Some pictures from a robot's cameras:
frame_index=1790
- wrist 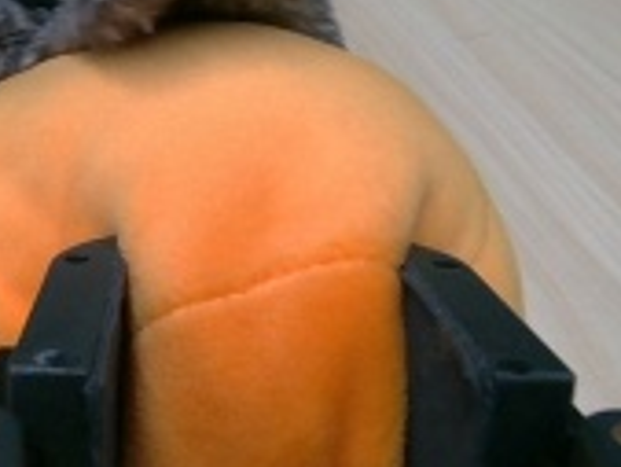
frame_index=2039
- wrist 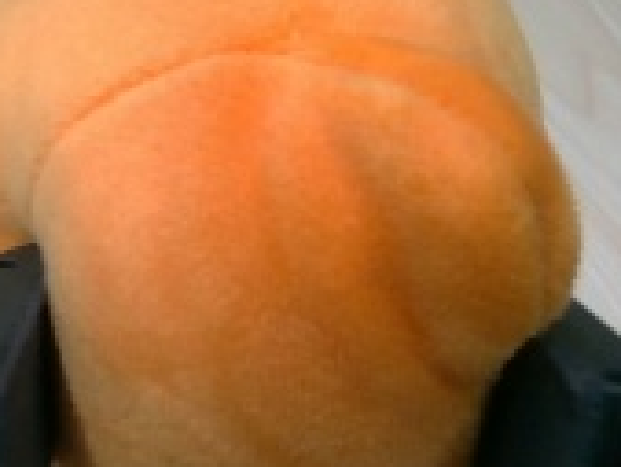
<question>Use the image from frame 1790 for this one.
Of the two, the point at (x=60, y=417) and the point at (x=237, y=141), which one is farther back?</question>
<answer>the point at (x=237, y=141)</answer>
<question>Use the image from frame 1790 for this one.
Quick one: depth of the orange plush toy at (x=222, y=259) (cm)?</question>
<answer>9 centimetres</answer>
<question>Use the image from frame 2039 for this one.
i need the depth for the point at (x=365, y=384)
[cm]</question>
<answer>7 centimetres</answer>
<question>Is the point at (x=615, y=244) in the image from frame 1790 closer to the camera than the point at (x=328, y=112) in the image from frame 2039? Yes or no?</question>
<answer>no</answer>
